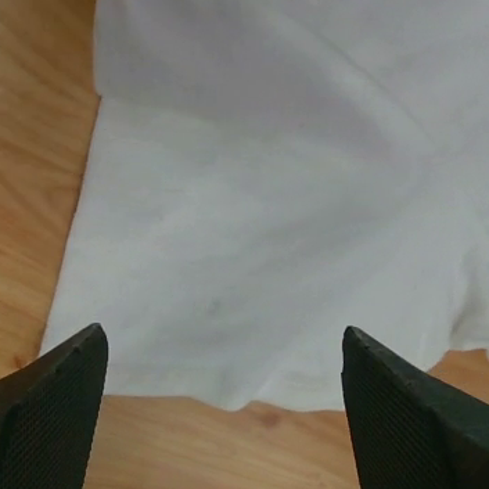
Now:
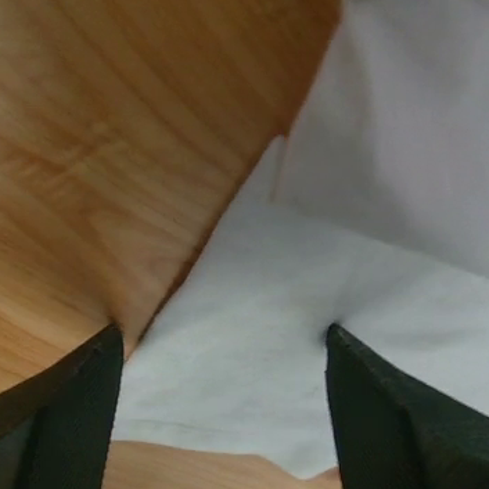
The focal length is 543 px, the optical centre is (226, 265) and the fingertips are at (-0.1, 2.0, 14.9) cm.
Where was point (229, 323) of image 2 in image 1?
[124, 239]
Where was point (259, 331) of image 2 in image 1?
[152, 244]
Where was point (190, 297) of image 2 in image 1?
[86, 219]
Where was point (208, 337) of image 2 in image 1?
[112, 258]
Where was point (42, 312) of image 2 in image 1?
out of view
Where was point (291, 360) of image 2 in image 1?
[187, 273]
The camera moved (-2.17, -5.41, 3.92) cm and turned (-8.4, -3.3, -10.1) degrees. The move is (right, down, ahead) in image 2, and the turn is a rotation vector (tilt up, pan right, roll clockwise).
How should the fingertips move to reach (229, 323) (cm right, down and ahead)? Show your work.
Match in image 1: (124, 239)
Lens distortion: small
With the camera's turn undone = (124, 239) rotated by (8.4, 3.3, 10.1) degrees = (167, 144)
Parallax in y = 144 - 323 = -179 px
Pixels from centre = 144 - 265 = -121 px
Depth = (focal length × move down - pixels from centre × move ahead) / parallax = (543 × (-5.41) - (-121) × 3.92) / (-179) = (-2937.63 - (-474.32)) / (-179) = -2463.31 / (-179) = 13.8 cm
Right of the camera = (x - centre x) × depth / focal length = (229 - 226) × 13.8 / 543 = 0.1 cm
Down from the camera = (y - centre y) × depth / focal length = (323 - 265) × 13.8 / 543 = 1.5 cm
From the fingertips = (right, down, depth) - fingertips = (0.1, 1.5, 13.8) - (-0.1, 2.0, 14.9) = (0.2, -0.5, -1.1) cm
If I closed now, would that point be between the fingertips? maybe
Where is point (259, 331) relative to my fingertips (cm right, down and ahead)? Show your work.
Match in image 1: (152, 244)
Lens distortion: small
With the camera's turn undone = (152, 244) rotated by (8.4, 3.3, 10.1) degrees = (194, 154)
Parallax in y = 154 - 331 = -177 px
Pixels from centre = 154 - 265 = -111 px
Depth = (focal length × move down - pixels from centre × move ahead) / parallax = (543 × (-5.41) - (-111) × 3.92) / (-177) = (-2937.63 - (-435.12)) / (-177) = -2502.51 / (-177) = 14.1 cm
Right of the camera = (x - centre x) × depth / focal length = (259 - 226) × 14.1 / 543 = 0.9 cm
Down from the camera = (y - centre y) × depth / focal length = (331 - 265) × 14.1 / 543 = 1.7 cm
From the fingertips = (right, down, depth) - fingertips = (0.9, 1.7, 14.1) - (-0.1, 2.0, 14.9) = (1.0, -0.3, -0.8) cm
If I closed now, would that point be between the fingertips? yes
